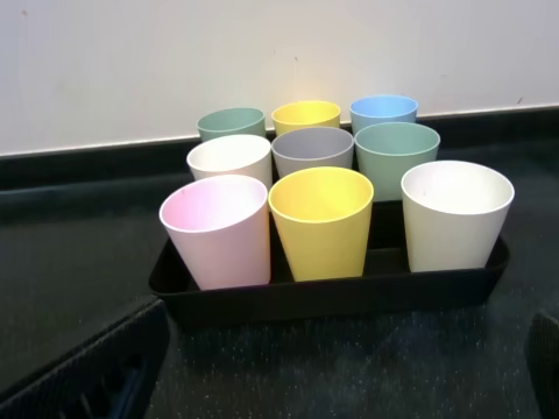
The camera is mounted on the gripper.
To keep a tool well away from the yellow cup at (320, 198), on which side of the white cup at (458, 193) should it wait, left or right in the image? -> right
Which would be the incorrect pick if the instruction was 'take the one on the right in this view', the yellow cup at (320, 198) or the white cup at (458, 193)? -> the yellow cup
